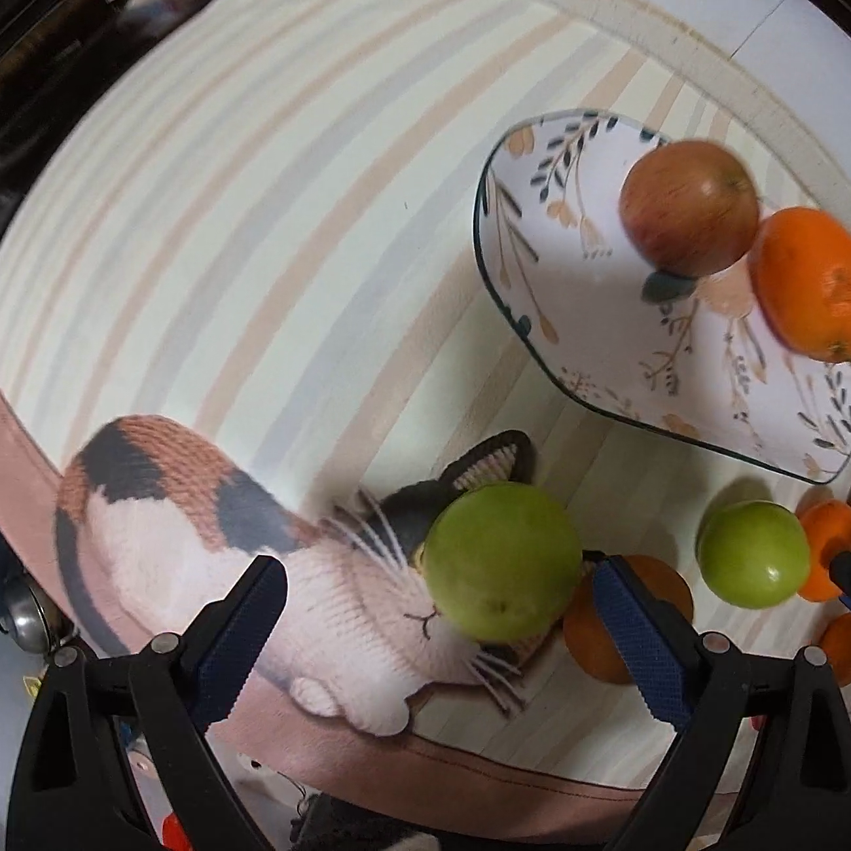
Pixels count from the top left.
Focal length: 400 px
Input: pos of the green apple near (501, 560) relative to cam, x right, y down, z forward, in centimeters
Output: (1.8, 3.3, 11.0)
